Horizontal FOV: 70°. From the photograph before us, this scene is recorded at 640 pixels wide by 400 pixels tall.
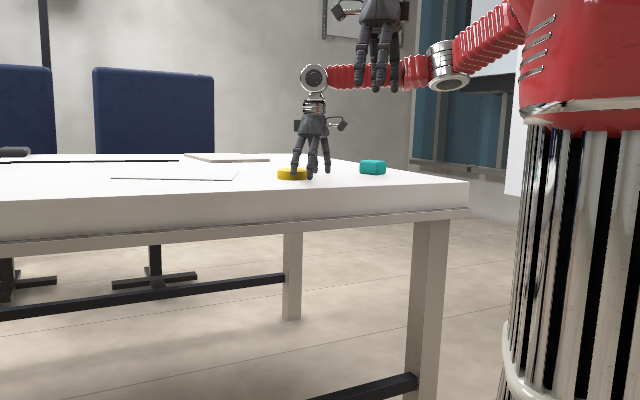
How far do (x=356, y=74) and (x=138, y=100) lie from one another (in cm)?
162.6

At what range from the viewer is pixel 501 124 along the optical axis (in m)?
4.30

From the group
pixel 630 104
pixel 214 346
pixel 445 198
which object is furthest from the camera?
pixel 214 346

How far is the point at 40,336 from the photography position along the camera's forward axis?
76.55 inches

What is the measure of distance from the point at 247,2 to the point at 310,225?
4318 mm

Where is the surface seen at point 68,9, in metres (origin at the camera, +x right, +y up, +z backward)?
(-2.204, 1.670, -4.039)

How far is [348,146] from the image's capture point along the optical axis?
5.54m

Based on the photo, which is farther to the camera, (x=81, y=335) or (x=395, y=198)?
(x=81, y=335)

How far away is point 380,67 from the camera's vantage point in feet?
2.45

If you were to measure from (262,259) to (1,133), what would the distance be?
1643 millimetres

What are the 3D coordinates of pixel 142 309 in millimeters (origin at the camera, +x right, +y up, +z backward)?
(-867, -535, -2250)

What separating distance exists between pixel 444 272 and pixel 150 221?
2.615 ft

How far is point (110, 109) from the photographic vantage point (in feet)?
6.74

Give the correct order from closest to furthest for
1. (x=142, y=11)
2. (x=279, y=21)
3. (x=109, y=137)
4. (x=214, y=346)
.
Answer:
1. (x=214, y=346)
2. (x=109, y=137)
3. (x=142, y=11)
4. (x=279, y=21)

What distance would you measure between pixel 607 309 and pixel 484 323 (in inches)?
71.54

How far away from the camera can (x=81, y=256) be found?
3069 mm

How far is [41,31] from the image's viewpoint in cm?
364.5

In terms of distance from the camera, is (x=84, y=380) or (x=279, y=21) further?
(x=279, y=21)

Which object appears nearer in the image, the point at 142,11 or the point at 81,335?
the point at 81,335

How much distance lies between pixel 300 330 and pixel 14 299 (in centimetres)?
147.6

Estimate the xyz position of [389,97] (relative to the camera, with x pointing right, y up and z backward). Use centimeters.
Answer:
(85.9, 126.7, -569.8)

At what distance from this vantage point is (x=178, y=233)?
0.89 meters

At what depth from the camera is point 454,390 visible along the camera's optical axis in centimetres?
163.9
